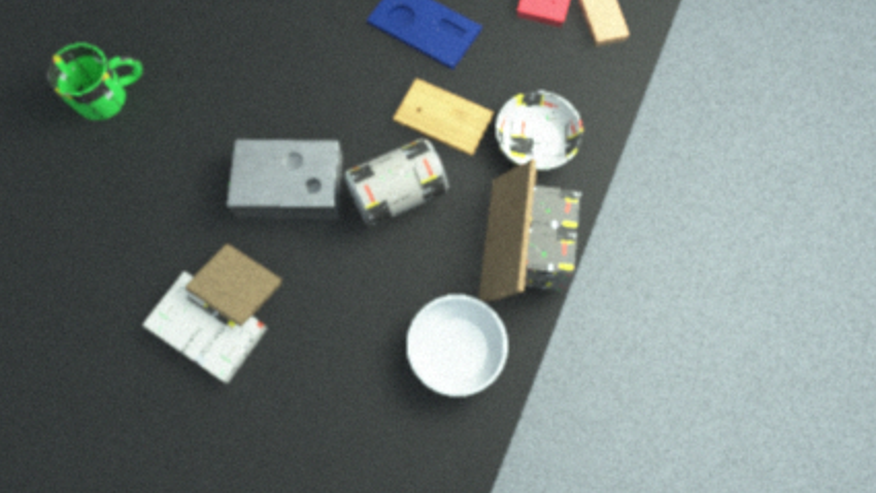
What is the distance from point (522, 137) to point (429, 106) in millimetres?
130 mm

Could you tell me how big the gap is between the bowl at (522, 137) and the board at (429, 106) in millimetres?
20 mm

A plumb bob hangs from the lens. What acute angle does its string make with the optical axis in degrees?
18 degrees

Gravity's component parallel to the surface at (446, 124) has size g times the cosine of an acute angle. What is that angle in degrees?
85 degrees

